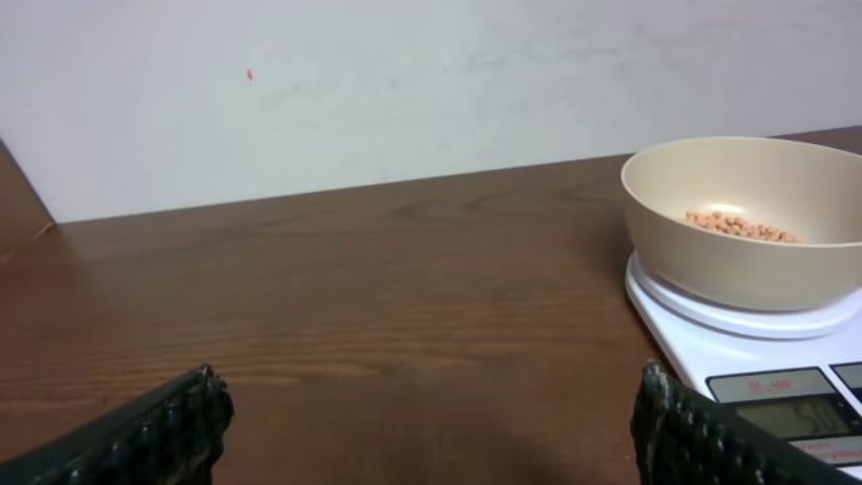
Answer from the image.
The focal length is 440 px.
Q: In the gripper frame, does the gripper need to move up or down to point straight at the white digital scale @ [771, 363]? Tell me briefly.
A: It's down.
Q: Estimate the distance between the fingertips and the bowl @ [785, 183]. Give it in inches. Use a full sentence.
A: The gap between the jaw tips and the bowl @ [785, 183] is about 14.5 in.
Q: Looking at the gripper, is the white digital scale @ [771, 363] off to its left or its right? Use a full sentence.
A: Relative to my fingers, the white digital scale @ [771, 363] is on my right.
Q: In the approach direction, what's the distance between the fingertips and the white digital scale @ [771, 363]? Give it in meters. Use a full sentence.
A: The forward distance from the fingertips along the tool axis to the white digital scale @ [771, 363] is 0.130 m.
